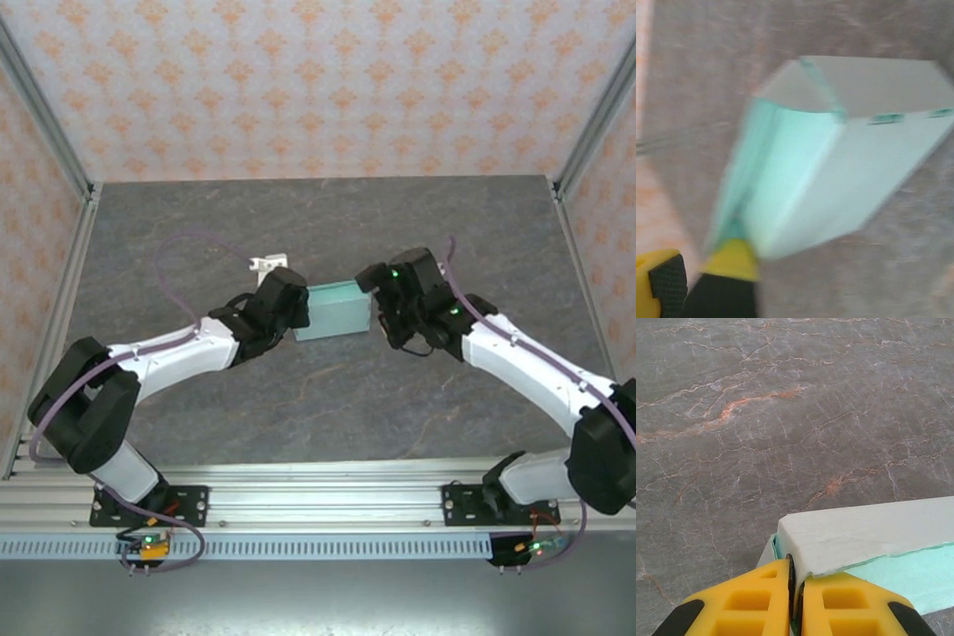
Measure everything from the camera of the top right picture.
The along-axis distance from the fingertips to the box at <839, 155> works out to 74 millimeters.
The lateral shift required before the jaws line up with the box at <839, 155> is 6 millimeters right.
